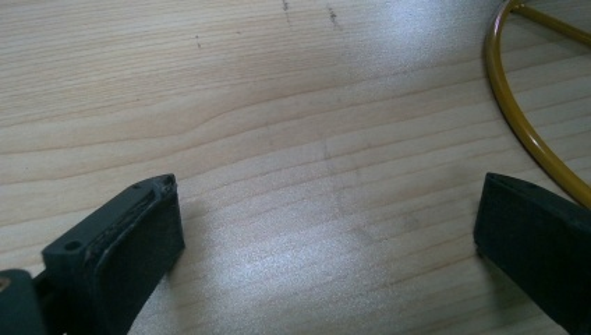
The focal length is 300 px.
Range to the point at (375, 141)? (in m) 0.121 m
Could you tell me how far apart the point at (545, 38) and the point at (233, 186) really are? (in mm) 165 mm
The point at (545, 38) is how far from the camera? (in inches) 5.8 in
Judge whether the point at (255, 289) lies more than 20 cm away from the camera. no
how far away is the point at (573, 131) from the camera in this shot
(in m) 0.125 m
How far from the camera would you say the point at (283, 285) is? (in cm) 9.8 cm
